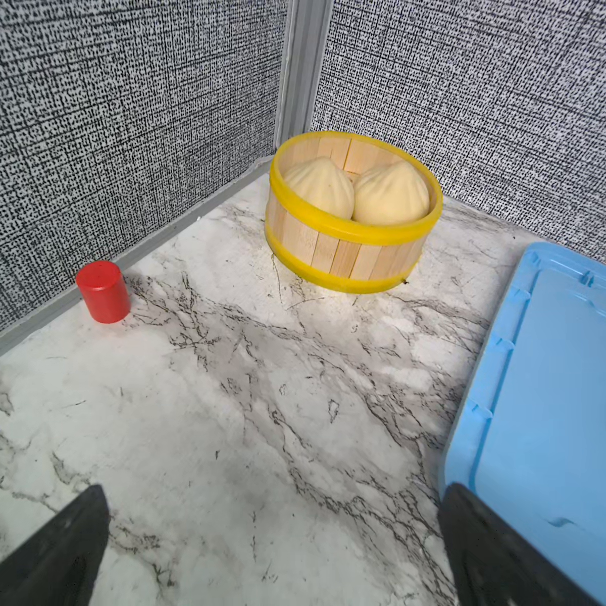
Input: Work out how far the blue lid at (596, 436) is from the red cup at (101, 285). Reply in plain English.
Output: Measured in 3D, the distance from the blue lid at (596, 436) to the red cup at (101, 285) is 36.9 cm.
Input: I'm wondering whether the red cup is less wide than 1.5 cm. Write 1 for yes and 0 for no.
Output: 0
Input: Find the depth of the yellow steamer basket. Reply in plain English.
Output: Looking through the camera, the yellow steamer basket is about 28.5 cm away.
